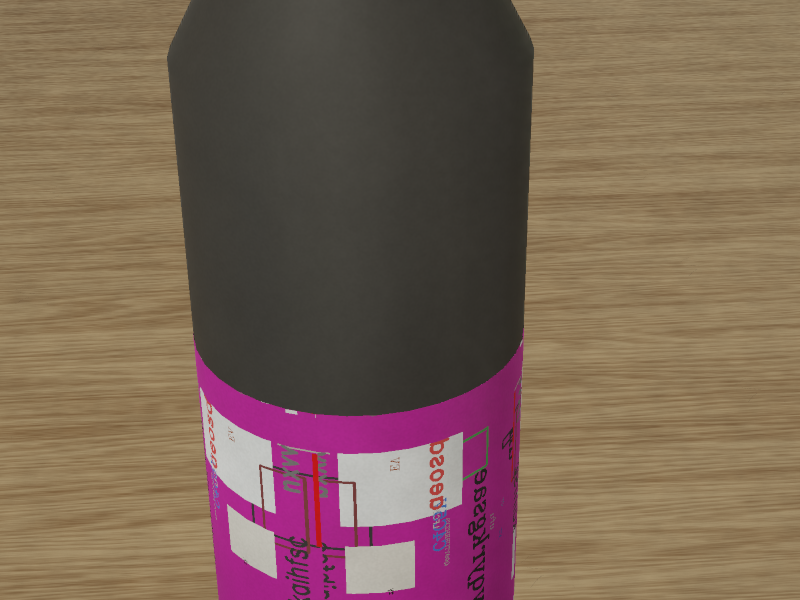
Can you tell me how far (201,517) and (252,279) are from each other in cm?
161.1

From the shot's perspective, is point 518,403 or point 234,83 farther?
point 518,403

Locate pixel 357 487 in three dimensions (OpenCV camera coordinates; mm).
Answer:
(-11, 47, 371)

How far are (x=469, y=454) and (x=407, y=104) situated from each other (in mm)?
101

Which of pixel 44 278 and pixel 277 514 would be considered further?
pixel 44 278

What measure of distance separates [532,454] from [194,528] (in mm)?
468

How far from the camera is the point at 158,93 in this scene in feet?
10.253

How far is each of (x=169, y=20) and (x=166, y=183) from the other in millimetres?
874

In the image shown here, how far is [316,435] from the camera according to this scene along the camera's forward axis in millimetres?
364

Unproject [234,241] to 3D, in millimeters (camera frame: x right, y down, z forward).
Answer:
(-39, -14, 347)

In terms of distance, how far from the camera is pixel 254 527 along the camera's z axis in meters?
0.391

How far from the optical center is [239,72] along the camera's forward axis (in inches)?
12.88

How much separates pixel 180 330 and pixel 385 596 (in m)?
1.951

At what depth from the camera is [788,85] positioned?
123.05 inches

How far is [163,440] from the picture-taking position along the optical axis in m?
2.064

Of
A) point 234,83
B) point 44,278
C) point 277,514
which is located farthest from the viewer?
point 44,278

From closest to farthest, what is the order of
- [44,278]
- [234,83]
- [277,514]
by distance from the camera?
[234,83] < [277,514] < [44,278]

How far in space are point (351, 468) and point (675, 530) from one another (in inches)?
62.20

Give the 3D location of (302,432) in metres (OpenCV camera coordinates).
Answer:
(-0.024, 0.033, 0.365)

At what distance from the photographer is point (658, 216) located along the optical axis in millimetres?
2623

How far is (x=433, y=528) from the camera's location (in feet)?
1.259

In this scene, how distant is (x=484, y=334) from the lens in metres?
0.365
